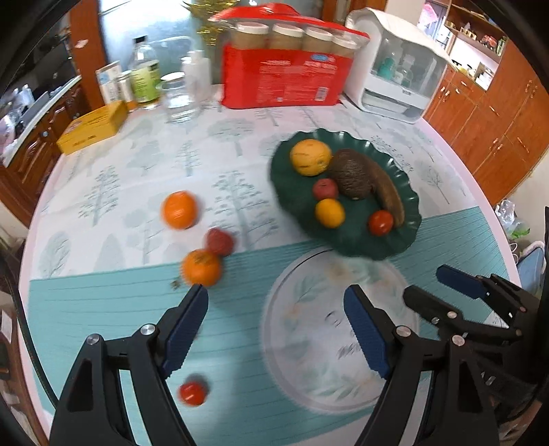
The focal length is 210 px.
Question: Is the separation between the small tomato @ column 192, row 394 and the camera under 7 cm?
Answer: No.

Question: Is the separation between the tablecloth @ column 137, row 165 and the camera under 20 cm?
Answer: No.

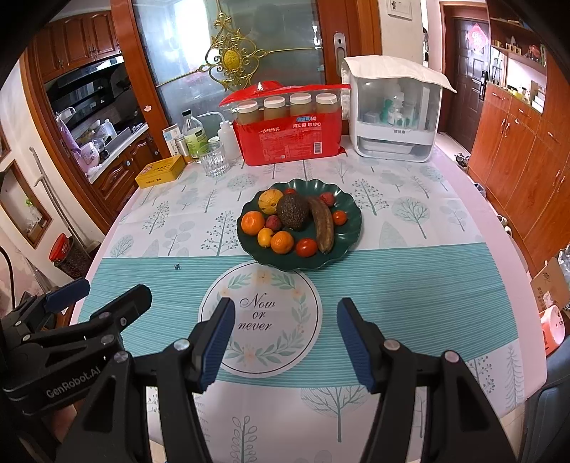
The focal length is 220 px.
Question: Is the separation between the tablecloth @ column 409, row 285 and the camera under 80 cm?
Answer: Yes.

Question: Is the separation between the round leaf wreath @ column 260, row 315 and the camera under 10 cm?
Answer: No.

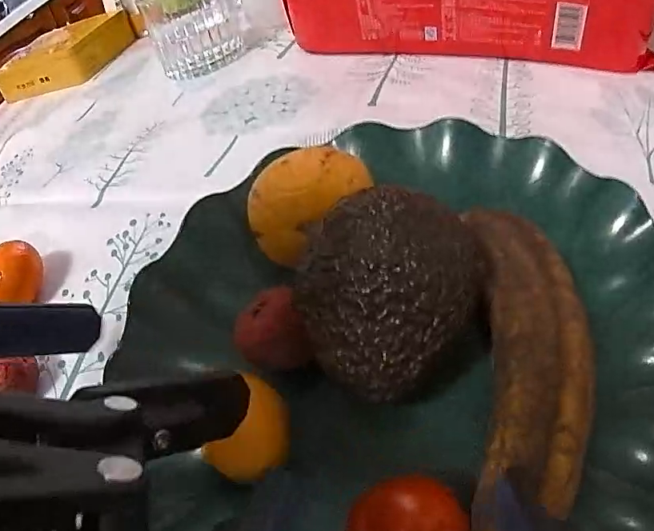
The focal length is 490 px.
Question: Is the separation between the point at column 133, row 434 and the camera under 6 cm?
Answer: No.

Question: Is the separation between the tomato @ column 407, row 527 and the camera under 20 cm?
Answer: Yes.

